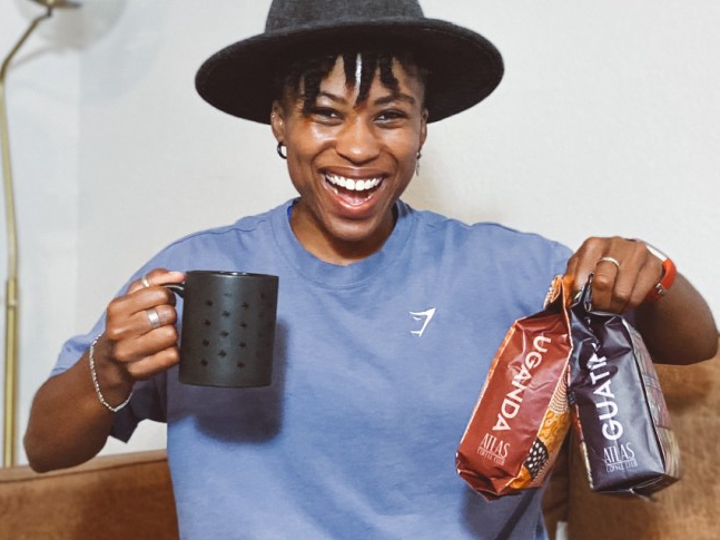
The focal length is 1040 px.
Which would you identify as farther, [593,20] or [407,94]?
[593,20]

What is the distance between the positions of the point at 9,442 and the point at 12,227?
1.62ft

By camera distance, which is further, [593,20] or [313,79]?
[593,20]

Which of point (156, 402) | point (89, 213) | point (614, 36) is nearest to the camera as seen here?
point (156, 402)

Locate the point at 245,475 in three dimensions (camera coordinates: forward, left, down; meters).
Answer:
(1.11, 0.12, 0.22)

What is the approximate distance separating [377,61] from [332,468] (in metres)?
0.44

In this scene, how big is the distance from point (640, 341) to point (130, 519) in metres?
1.15

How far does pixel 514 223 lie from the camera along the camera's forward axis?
174 cm

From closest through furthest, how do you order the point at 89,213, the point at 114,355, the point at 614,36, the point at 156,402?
1. the point at 114,355
2. the point at 156,402
3. the point at 614,36
4. the point at 89,213

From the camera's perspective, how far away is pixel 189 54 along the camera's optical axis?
2416 mm

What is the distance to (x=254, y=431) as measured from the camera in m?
1.12

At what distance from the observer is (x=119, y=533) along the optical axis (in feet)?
5.90

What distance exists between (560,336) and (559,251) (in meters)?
0.25

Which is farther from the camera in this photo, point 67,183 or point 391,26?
point 67,183

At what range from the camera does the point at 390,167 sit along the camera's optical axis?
3.70 ft

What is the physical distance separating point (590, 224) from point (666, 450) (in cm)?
78

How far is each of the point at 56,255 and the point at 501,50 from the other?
142 cm

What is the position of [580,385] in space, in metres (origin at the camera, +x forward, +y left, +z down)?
(0.93, -0.20, 0.10)

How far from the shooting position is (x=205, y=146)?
2365 millimetres

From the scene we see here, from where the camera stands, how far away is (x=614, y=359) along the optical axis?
3.00 feet

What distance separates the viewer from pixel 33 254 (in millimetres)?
2647

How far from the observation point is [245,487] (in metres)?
1.10

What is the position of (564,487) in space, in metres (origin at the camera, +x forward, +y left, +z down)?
(1.52, -0.30, 0.32)
